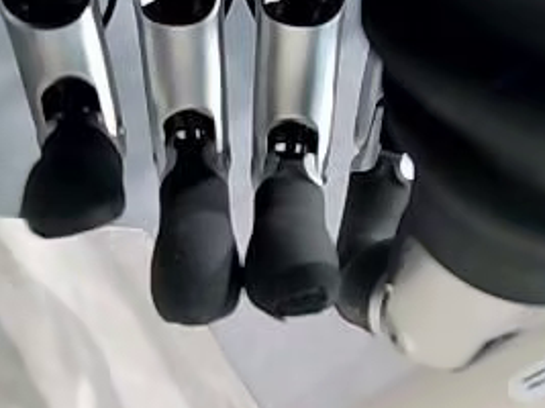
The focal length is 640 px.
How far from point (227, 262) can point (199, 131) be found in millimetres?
33

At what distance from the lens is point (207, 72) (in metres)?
0.14

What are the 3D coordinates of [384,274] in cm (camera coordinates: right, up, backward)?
(2.0, -1.2, -11.3)

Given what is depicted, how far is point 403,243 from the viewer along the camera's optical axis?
101 millimetres

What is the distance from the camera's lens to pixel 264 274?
0.12 metres

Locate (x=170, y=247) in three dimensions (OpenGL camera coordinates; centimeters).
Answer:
(-2.0, -0.9, -12.5)

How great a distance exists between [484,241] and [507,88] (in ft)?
0.08

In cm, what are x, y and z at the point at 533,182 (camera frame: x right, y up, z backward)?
(2.7, 0.2, -6.8)

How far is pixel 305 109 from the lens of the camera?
135mm

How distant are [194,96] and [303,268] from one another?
4.7cm

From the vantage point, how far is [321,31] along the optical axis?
0.402 feet

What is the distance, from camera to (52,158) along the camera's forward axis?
122 mm

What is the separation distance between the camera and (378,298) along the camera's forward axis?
0.11 metres

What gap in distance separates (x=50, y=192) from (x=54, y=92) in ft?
0.07

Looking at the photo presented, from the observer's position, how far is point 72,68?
12.6 cm

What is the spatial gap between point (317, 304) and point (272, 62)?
0.05 m

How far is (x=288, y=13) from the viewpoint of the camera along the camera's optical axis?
0.12 meters

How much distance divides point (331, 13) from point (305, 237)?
0.04 meters
